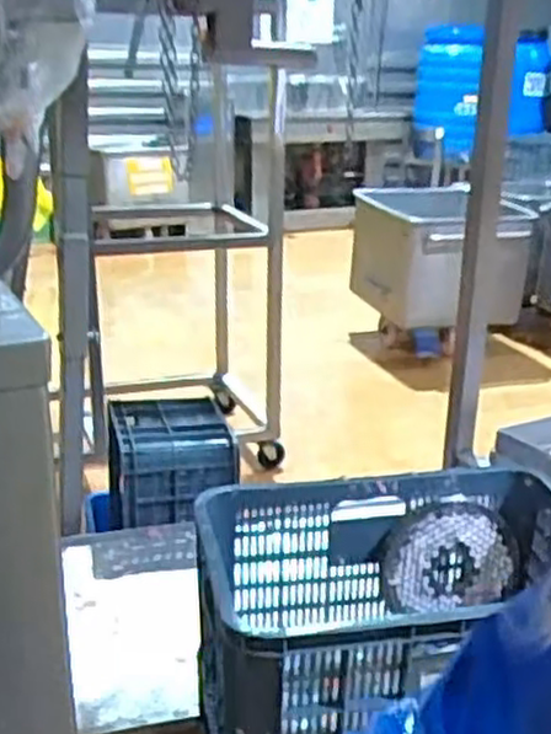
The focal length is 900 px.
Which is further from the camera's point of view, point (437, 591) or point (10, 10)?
point (437, 591)

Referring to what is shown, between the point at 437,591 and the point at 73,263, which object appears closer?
the point at 437,591

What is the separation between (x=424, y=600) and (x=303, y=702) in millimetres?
381

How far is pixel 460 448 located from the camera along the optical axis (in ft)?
6.845

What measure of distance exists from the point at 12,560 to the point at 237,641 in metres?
0.256

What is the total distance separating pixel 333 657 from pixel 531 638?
66.2 centimetres

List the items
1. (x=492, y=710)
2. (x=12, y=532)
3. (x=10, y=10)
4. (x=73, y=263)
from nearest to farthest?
(x=492, y=710)
(x=10, y=10)
(x=12, y=532)
(x=73, y=263)

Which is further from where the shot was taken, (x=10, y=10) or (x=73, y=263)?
(x=73, y=263)

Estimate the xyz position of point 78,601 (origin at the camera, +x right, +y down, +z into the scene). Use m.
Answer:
(-0.379, 0.453, 1.717)

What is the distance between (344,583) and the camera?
1.309 m

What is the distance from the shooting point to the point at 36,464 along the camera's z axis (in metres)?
0.931

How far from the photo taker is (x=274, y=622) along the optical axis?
129.2 cm

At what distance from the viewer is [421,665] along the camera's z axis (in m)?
0.996

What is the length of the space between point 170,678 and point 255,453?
1.478 meters

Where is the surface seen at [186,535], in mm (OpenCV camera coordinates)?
(-191, 365, 1926)

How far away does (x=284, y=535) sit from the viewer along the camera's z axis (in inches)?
50.64

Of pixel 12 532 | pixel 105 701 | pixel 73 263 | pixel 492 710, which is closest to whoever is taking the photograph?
pixel 492 710

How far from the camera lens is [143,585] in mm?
1785

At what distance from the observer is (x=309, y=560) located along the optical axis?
1298 mm

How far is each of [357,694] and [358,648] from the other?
3.14 inches

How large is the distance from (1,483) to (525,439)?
55.99 inches

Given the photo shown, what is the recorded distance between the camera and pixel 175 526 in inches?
75.84

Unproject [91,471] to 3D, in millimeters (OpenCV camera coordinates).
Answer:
(-571, 329, 2806)
